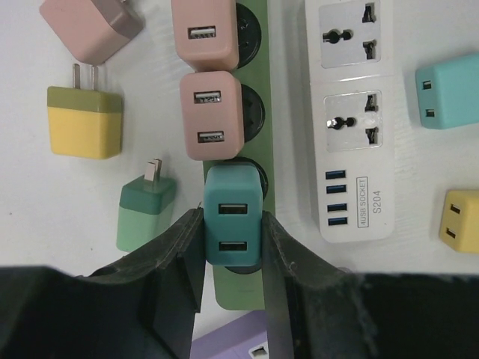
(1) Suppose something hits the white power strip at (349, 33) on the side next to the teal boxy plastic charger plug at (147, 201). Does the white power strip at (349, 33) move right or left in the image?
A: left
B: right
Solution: B: right
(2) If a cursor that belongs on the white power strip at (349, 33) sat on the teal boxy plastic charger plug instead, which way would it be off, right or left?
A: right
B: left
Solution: B: left
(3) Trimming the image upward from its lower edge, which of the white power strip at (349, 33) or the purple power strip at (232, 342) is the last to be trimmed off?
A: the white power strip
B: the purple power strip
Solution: A: the white power strip
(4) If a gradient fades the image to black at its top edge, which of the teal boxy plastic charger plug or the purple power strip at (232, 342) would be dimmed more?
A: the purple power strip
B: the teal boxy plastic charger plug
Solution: B: the teal boxy plastic charger plug
